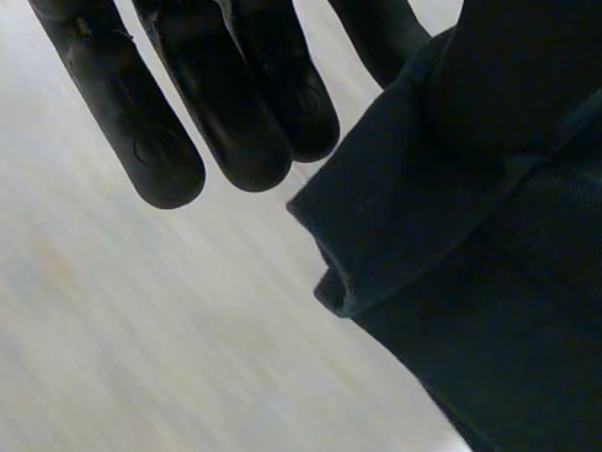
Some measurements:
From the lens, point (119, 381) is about 53 centimeters away.
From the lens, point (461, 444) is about 58 centimeters away.
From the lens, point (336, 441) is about 56 centimeters away.
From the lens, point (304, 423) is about 56 centimeters away.
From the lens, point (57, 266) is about 53 centimeters away.
